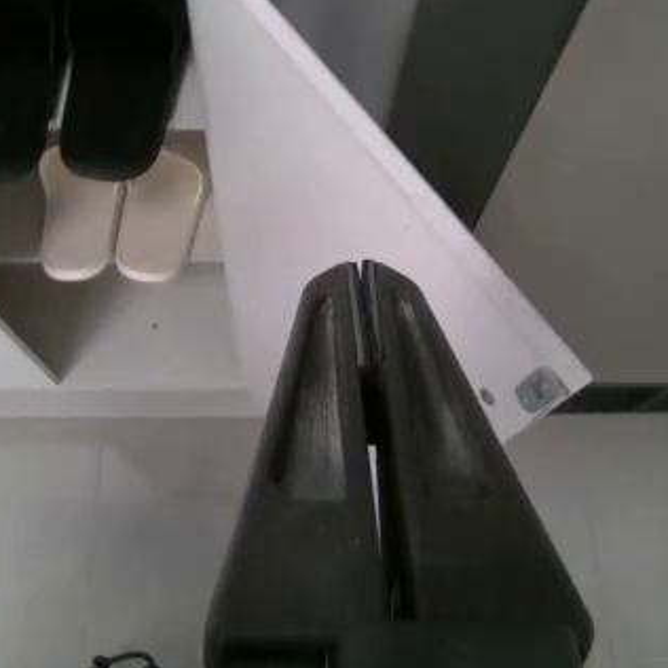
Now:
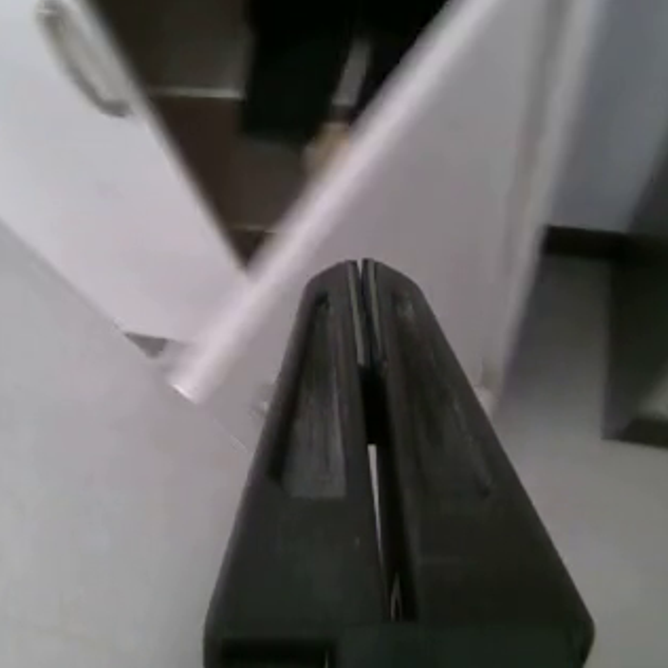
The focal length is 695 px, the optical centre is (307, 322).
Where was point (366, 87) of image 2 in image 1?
[77, 110]
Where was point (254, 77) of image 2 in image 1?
out of view
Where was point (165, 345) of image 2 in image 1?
out of view
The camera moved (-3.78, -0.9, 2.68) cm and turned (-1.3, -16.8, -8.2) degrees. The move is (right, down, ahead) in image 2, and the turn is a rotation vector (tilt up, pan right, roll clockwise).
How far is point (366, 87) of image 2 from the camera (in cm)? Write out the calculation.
In image 1: (77, 110)
Lens distortion: small
With the camera's turn undone = (77, 110) rotated by (1.3, 16.8, 8.2) degrees = (319, 87)
Disparity in x = 319 - 366 = -47 px
Pixels from centre = 319 - 307 = 12 px
Depth = (focal length * move right - pixels from centre * move ahead) / disparity = (695 * (-3.78) - 12 * 2.68) / (-47) = (-2627.1 - 32.16) / (-47) = -2659.26 / (-47) = 56.6 cm
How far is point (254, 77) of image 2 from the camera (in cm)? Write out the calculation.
In image 1: out of view, so can't triangulate
Depth by eye ~ 55.5 cm
